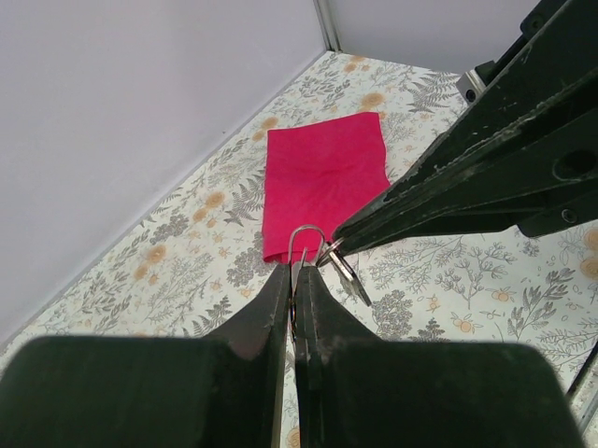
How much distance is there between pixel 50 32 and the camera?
53.3cm

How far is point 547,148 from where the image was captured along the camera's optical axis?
0.331 feet

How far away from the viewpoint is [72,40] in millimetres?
554

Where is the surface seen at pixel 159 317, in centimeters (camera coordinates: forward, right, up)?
(57.4, -22.6, -14.1)

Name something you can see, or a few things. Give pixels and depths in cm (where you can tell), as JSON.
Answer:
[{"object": "table", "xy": [467, 280], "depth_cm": 45.0}, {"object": "red cloth", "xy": [322, 181], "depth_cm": 60.0}, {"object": "small oblong key", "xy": [349, 276]}]

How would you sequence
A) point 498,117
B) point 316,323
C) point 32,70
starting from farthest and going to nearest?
point 32,70 > point 498,117 > point 316,323

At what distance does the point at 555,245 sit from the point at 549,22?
42.8 cm

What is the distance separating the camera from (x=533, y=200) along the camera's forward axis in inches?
5.37

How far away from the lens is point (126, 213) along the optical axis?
0.735 metres

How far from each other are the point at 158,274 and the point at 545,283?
57.3cm

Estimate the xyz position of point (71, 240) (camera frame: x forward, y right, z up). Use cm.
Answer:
(68.4, -43.7, -2.1)

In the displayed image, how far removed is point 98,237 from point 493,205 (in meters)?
0.752

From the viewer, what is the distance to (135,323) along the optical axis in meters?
0.584

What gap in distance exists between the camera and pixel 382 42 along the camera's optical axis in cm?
80.2

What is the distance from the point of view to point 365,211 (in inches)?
5.32

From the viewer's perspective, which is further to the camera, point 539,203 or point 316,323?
point 539,203

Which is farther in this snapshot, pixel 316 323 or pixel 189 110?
pixel 189 110

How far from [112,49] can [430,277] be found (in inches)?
24.18
